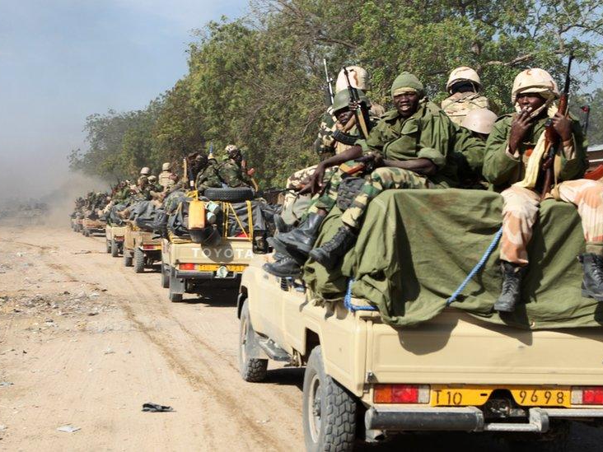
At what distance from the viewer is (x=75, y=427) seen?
22.3 feet

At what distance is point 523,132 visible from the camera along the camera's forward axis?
545 centimetres

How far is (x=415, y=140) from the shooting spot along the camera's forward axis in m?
6.19

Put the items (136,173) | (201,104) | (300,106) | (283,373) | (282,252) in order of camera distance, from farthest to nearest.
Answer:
(136,173)
(201,104)
(300,106)
(283,373)
(282,252)

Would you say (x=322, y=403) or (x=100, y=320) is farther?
(x=100, y=320)

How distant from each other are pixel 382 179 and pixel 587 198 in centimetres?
130

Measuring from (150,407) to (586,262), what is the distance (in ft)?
13.4

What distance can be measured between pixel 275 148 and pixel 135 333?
18.3 meters

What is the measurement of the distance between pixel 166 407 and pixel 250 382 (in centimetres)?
141

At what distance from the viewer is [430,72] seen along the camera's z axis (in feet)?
66.8

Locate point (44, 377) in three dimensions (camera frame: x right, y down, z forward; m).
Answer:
(-2.66, 1.57, 8.80)

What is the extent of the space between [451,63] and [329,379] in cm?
1553

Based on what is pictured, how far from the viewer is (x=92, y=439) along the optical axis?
21.2ft

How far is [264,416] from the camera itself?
7.24 metres

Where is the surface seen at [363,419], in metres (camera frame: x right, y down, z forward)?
(0.40, 1.26, 5.45)

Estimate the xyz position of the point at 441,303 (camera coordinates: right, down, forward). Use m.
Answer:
(0.81, 0.45, 4.87)

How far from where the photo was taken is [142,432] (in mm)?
6658

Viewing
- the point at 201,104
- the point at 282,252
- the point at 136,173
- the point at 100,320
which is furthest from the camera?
the point at 136,173

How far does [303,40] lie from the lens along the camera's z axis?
2557cm

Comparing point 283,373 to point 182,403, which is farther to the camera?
point 283,373

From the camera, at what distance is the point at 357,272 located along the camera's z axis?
16.6 feet

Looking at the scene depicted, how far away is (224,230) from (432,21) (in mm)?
10628

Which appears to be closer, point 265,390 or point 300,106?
point 265,390
